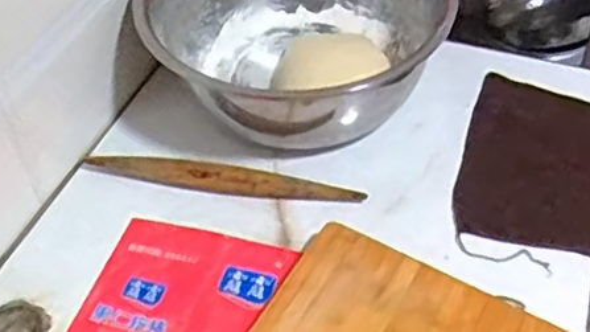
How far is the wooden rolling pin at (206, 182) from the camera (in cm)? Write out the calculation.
Opposite edges: (83, 159), (365, 198)
Actual size ≈ 33.4 cm
Apparent size = √((365 − 83)² + (198 − 159)²) = 285 px
Focal length ≈ 760 px
Distance from the camera = focal length × actual size / apparent size = 760 × 33.4 / 285 = 89.1 cm
